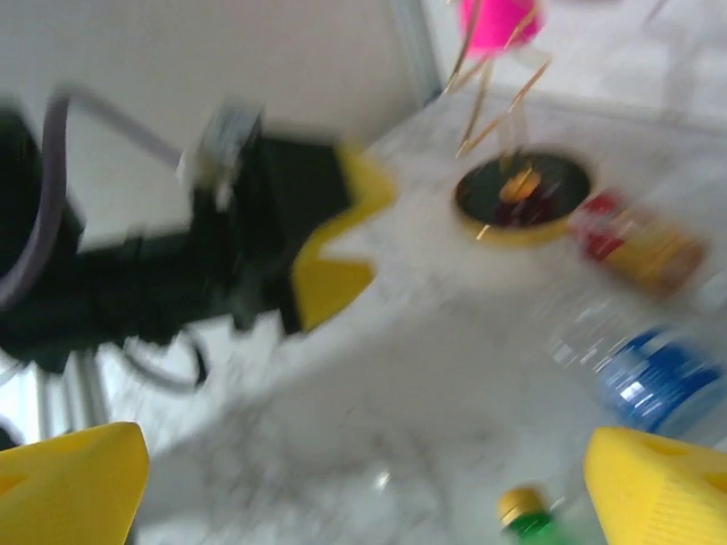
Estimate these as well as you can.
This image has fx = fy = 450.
Query: The green bottle sits on which side of the fingers, left or right? Tell me briefly.
Result: My answer: right.
Query: How far ahead of the fingertips, along the gripper's axis, is the green bottle? (Unit: cm) Tell me briefly.
Result: 11.0 centimetres ahead.
